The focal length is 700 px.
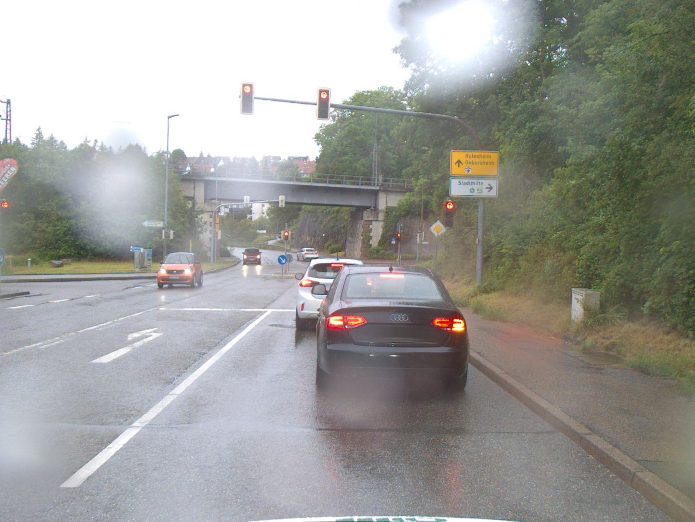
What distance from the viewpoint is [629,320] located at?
1269cm

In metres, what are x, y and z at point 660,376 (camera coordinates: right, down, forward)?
(4.14, 1.46, 9.24)

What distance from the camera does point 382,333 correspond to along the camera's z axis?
7.44 meters

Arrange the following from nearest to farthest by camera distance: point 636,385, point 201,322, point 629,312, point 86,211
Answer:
1. point 636,385
2. point 629,312
3. point 201,322
4. point 86,211

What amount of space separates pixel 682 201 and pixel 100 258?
2285 inches

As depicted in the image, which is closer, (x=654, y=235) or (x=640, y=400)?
(x=640, y=400)

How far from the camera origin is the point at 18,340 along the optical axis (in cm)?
1238

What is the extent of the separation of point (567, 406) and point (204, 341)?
7223 millimetres

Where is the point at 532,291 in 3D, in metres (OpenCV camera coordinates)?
(5.10, 0.80, 19.26)

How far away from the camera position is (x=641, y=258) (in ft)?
40.1

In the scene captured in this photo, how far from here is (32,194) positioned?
202 ft

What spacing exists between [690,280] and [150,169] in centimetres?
6613

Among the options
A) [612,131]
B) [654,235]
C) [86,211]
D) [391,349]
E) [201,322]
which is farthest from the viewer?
[86,211]

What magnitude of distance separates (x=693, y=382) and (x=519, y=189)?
1534cm

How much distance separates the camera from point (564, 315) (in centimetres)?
1444

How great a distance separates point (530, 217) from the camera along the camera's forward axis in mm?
21165

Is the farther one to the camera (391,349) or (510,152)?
(510,152)

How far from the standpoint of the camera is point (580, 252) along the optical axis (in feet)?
49.8

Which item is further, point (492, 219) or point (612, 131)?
point (492, 219)

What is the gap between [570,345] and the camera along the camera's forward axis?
12517mm

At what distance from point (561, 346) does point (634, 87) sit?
4743mm

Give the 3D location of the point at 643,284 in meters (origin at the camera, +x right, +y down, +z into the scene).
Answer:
(5.09, 0.39, 12.03)

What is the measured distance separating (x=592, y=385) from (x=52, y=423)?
5.75 m
